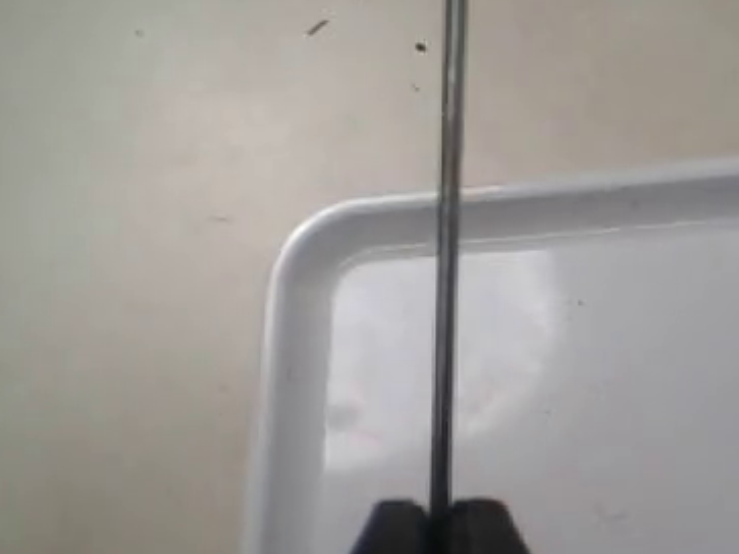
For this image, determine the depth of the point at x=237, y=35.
Depth: 384mm.
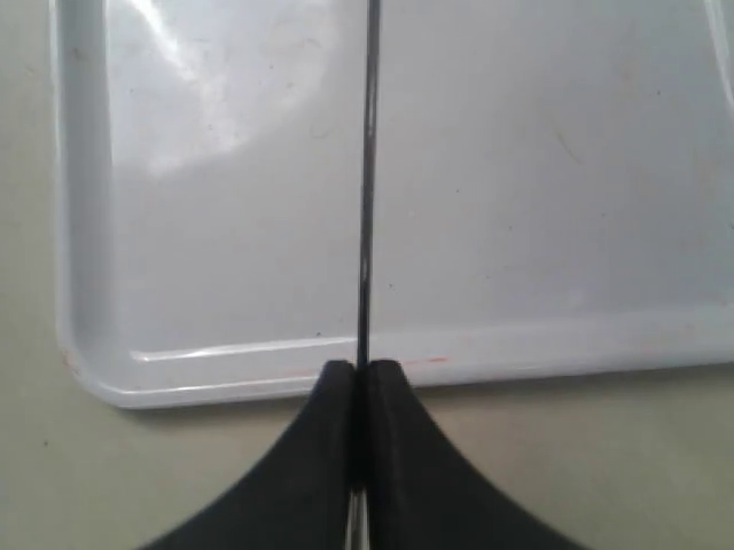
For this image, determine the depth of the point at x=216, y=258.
Depth: 216mm.
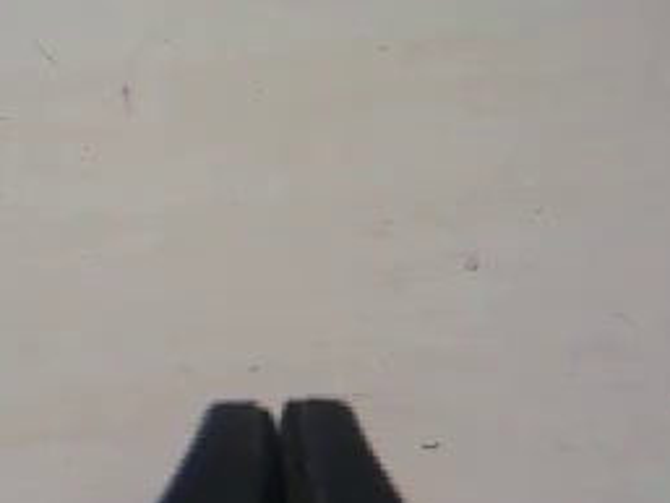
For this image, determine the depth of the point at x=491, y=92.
Depth: 493mm.
